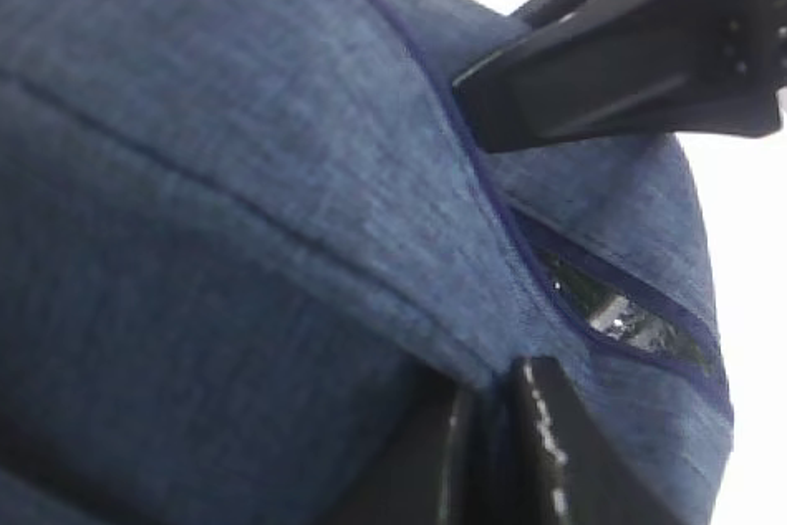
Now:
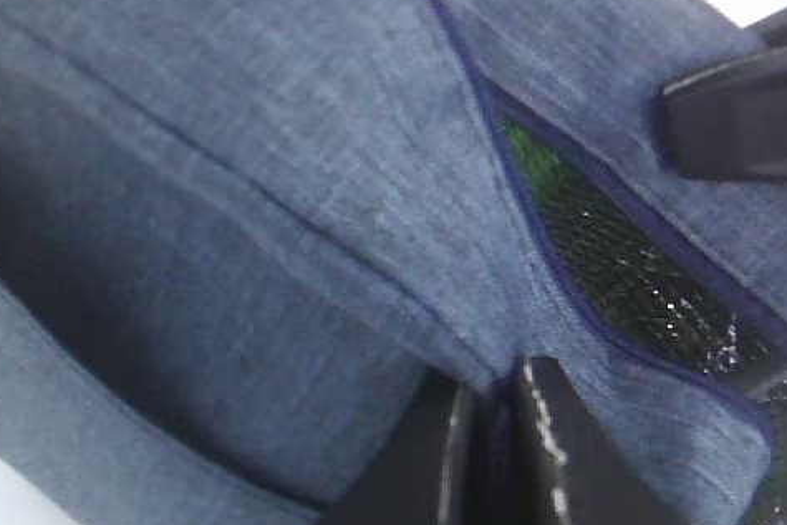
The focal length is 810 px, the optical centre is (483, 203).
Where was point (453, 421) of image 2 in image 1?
on the gripper
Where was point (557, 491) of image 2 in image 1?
on the gripper
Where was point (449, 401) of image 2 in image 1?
on the gripper
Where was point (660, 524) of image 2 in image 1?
on the gripper
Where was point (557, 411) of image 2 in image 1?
on the gripper
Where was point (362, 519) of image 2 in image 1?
on the gripper
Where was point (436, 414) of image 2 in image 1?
on the gripper
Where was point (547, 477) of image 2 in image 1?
on the gripper
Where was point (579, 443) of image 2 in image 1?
on the gripper
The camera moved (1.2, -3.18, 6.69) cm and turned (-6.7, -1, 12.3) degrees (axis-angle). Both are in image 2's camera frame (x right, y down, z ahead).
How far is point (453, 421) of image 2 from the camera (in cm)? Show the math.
Match in image 1: it moves with the camera, so can't triangulate
Depth: about 9.6 cm
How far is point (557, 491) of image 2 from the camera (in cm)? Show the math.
Match in image 1: it moves with the camera, so can't triangulate
Depth: about 8.7 cm
